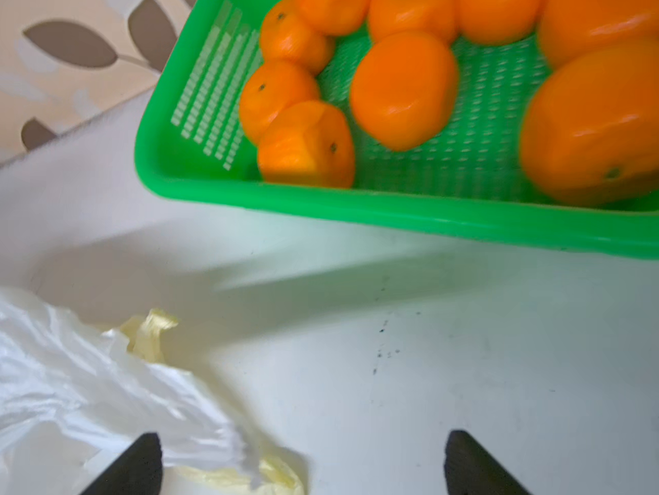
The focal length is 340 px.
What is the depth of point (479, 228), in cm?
14.1
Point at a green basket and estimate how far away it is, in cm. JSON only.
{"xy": [453, 186], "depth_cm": 24.9}
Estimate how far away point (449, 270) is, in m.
0.234
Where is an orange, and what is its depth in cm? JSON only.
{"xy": [620, 125], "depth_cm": 15.6}
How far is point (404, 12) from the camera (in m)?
0.253
